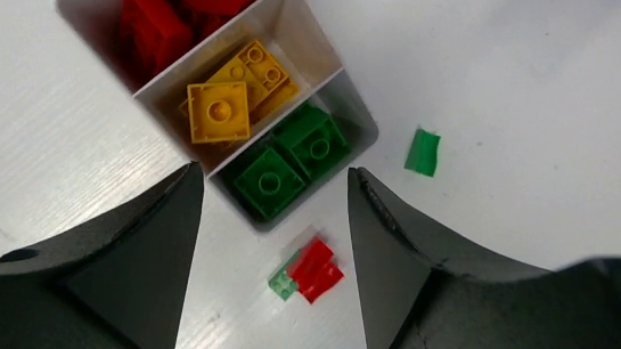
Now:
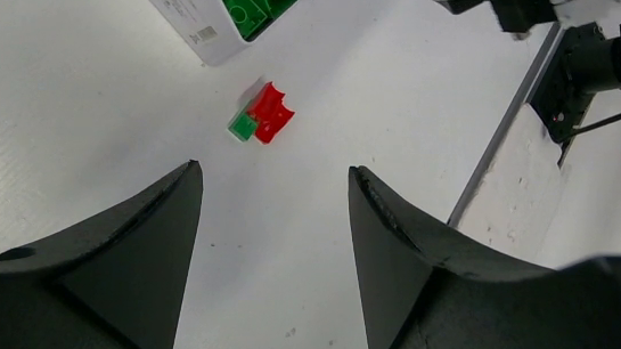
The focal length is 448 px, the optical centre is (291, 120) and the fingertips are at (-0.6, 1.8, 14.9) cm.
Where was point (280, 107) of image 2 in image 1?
[328, 266]
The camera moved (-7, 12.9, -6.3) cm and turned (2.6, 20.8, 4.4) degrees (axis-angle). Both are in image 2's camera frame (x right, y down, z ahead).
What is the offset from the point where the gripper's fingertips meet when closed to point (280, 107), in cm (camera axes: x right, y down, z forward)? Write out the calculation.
In image 1: (328, 266)
Lens distortion: small
Without the rotation = (328, 266) rotated by (-2.6, -20.8, -4.4) degrees = (174, 297)
Parallax in y = 297 - 107 = 190 px
Pixels from centre = 297 - 120 = 177 px
Depth = (focal length * move down - pixels from centre * move ahead) / parallax = (448 * 12.9 - 177 * (-6.3)) / 190 = (5779.2 - (-1115.1)) / 190 = 6894.3 / 190 = 36.3 cm
Right of the camera = (x - centre x) * depth / focal length = (280 - 291) * 36.3 / 448 = -0.9 cm
Down from the camera = (y - centre y) * depth / focal length = (107 - 120) * 36.3 / 448 = -1.1 cm
Offset = (right, down, depth) - fingertips = (-0.9, -1.1, 36.3) - (-0.6, 1.8, 14.9) = (-0.3, -2.9, 21.4) cm
Between the fingers? no
